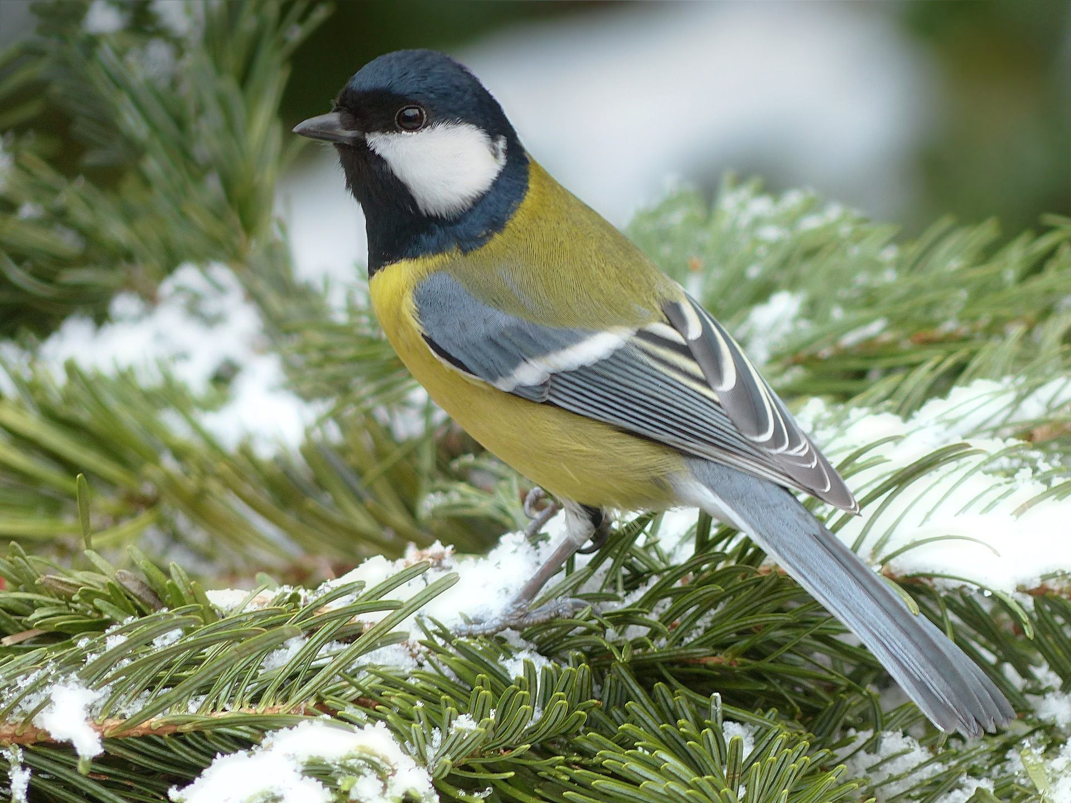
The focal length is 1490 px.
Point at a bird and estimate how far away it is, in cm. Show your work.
Position in the image: (593, 360)
Endpoints: (336, 103), (974, 735)
Size in pixels = sqrt((974 - 336)**2 + (735 - 103)**2) = 898 px
Actual size ~ 12.6 cm
Distance = focal length * actual size / size in pixels = 1490 * 12.6 / 898 = 20.9 cm
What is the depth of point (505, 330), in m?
0.21
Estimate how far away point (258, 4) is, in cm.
24.2
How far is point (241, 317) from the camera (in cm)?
23.9
